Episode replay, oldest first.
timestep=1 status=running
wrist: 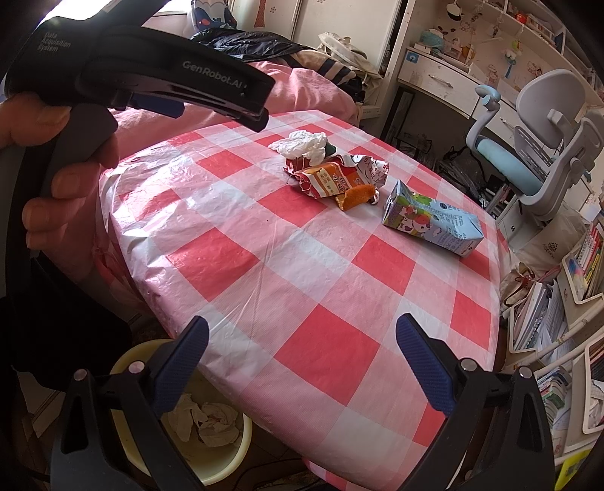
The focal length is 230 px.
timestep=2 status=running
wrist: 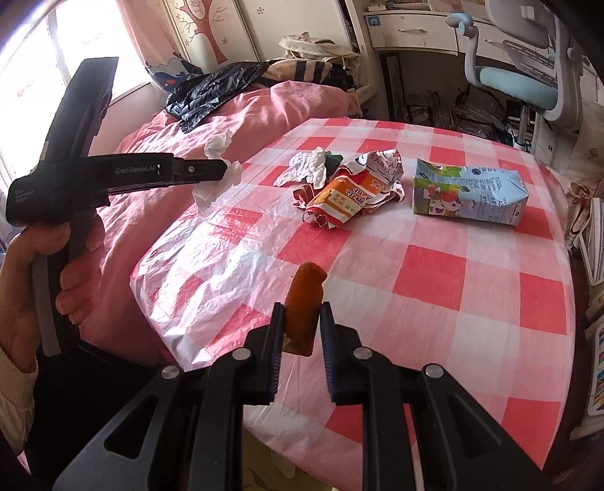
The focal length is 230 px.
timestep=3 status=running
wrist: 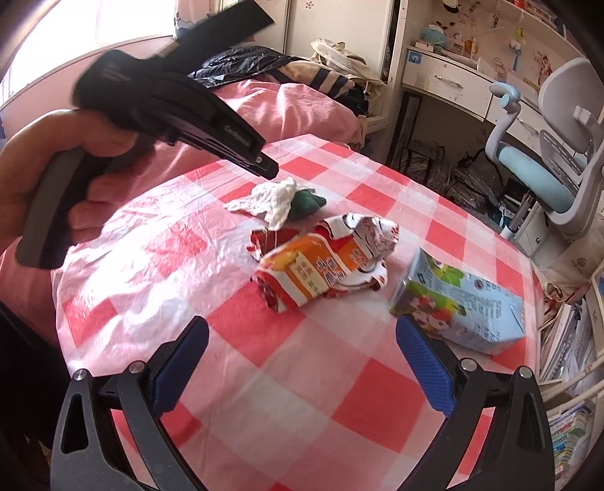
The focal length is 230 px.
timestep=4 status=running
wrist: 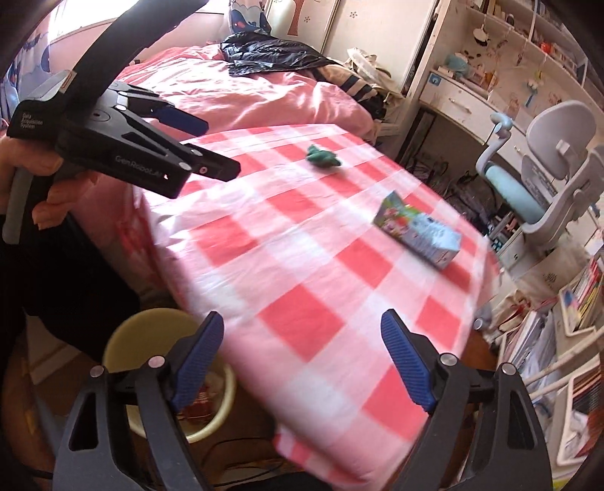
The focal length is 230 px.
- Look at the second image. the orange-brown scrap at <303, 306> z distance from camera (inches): 4.7
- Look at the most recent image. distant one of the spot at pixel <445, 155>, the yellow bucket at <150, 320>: spot at pixel <445, 155>
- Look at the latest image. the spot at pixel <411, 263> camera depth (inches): 10.8
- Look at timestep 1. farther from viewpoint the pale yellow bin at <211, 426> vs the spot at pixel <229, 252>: pale yellow bin at <211, 426>
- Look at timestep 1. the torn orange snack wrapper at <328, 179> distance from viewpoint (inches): 10.0
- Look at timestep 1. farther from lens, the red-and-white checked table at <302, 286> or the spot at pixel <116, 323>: spot at pixel <116, 323>
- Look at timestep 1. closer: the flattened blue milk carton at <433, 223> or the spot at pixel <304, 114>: flattened blue milk carton at <433, 223>
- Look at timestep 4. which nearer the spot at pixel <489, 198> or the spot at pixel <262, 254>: spot at pixel <262, 254>
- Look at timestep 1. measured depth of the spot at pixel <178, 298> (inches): 5.7
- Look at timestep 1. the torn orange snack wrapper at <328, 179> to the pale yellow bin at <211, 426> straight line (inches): 20.2
